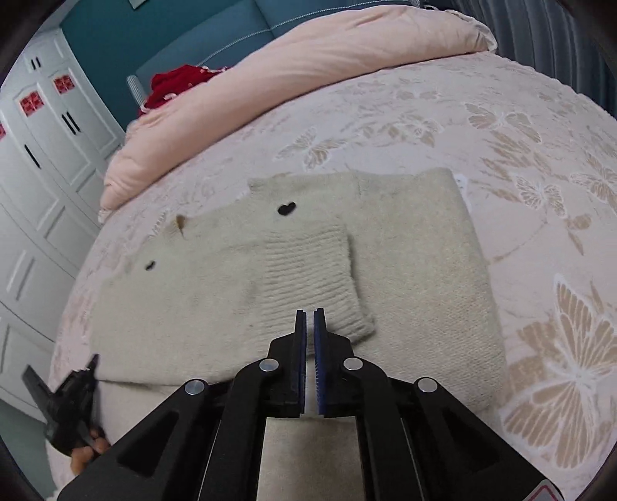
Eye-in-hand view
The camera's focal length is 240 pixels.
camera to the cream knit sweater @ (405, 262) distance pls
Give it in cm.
15.2
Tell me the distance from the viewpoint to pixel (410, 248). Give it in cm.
15.5
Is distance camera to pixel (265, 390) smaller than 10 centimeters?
Yes.
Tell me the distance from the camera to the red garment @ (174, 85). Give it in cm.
72.2
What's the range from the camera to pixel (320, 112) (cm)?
41.9
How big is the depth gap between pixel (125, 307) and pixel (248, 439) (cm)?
20.0
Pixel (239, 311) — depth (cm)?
16.7
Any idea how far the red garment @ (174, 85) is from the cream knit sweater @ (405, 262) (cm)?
117.5
